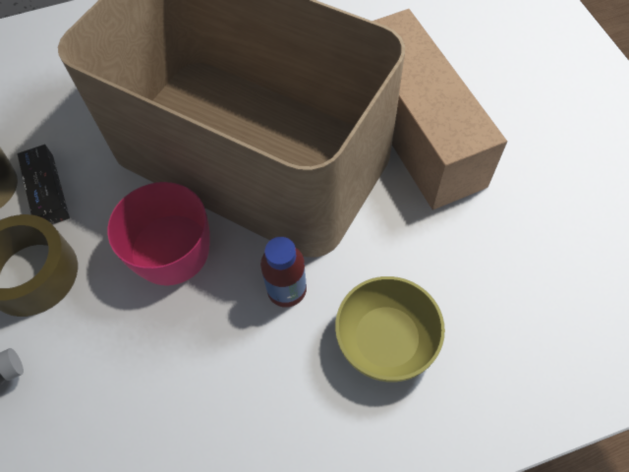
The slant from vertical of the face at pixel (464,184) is 0 degrees.
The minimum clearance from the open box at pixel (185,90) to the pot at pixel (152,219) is 1.4 cm.
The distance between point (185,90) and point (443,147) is 36.9 cm.
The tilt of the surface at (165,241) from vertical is 90 degrees.
